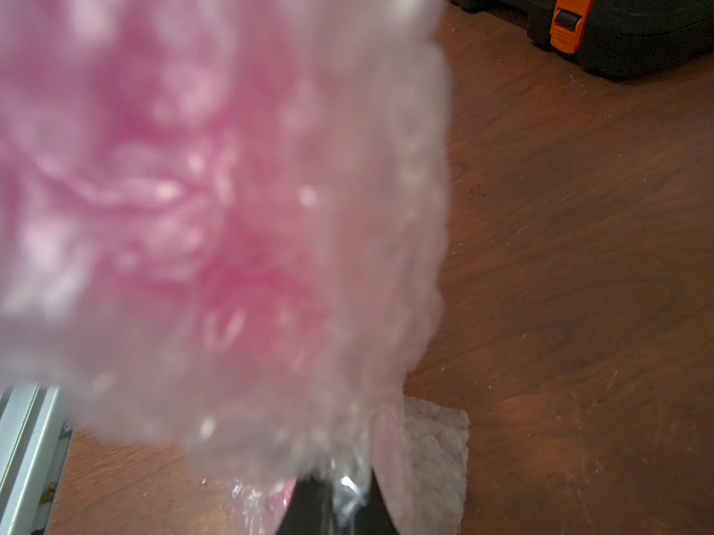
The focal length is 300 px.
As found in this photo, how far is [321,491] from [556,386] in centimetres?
12.0

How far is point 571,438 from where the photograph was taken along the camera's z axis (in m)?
0.13

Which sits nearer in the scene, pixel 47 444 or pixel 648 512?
pixel 648 512

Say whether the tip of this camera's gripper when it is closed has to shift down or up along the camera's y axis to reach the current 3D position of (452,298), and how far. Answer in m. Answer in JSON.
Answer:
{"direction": "up", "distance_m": 0.033}

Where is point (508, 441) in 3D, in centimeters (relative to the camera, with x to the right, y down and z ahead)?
(6.3, 6.8, 13.1)

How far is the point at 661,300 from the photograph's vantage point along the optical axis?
0.493ft

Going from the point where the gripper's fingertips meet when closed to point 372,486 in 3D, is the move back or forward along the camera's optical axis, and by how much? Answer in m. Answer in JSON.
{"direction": "back", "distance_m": 0.028}

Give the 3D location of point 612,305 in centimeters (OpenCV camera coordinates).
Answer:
(12.3, 1.7, 15.3)

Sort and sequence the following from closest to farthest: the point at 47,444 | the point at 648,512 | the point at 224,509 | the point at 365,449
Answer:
1. the point at 365,449
2. the point at 648,512
3. the point at 224,509
4. the point at 47,444

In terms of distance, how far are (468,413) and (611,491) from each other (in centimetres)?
5.1

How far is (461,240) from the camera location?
189mm

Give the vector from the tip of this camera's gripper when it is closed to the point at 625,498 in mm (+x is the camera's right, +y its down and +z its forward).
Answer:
(103, 29, 21)

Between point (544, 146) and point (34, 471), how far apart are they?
0.38 meters

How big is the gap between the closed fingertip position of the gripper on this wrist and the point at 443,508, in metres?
0.06

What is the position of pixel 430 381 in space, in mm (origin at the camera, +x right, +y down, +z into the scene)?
(35, 52, 148)

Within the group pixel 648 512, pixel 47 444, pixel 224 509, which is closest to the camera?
pixel 648 512

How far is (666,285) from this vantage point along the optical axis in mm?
154

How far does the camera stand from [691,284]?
15.2cm

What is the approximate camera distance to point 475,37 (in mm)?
322

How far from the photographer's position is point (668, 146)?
0.650 feet

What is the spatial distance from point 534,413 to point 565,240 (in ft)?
0.31

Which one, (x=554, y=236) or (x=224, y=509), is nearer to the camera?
(x=224, y=509)

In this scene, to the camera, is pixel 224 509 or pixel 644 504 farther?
pixel 224 509

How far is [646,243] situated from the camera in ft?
0.55

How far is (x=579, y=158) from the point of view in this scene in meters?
0.21

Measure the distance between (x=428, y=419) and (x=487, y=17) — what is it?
0.40m

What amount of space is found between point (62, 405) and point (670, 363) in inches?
13.04
